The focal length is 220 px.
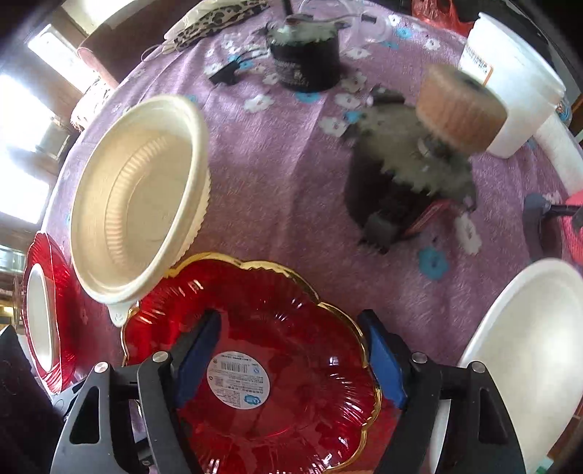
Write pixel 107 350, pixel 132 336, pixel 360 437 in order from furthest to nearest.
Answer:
pixel 107 350, pixel 132 336, pixel 360 437

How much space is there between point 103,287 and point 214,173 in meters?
0.116

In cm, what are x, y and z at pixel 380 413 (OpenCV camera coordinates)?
(5.4, 9.5, 9.8)

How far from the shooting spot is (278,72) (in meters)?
0.140

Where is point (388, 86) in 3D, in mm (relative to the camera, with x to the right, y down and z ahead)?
(85, -140, 136)

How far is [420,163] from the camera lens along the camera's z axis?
6.9 cm

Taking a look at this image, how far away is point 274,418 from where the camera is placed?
0.372ft

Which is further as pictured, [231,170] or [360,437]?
[231,170]

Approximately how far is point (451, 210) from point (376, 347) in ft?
0.319

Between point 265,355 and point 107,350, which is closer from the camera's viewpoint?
point 265,355

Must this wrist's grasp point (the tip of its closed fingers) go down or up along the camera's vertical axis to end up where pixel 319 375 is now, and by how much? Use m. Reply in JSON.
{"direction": "down", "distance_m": 0.034}

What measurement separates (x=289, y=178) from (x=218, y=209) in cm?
5.1

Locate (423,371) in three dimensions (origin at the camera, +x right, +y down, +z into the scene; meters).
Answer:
(0.049, 0.043, 0.061)

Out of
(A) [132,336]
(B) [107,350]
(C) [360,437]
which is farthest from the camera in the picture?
(B) [107,350]

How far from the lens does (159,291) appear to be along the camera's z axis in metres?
0.123

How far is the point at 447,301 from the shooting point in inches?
4.19

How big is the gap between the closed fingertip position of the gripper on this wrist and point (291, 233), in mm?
47

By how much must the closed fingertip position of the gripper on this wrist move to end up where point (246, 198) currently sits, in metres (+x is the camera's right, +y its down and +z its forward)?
(-0.028, -0.071, 0.012)

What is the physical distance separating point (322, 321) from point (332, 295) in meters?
0.017

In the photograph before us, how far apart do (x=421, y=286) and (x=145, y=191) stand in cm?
21.6

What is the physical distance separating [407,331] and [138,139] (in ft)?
0.764

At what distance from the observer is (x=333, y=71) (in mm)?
134

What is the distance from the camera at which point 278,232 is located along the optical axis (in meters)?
0.133

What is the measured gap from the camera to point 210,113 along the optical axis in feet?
0.543

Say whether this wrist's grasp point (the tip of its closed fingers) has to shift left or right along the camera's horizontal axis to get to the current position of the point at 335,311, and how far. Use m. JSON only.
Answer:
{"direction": "right", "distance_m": 0.023}

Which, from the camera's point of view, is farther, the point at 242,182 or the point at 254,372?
the point at 242,182

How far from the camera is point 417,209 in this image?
7.9 centimetres
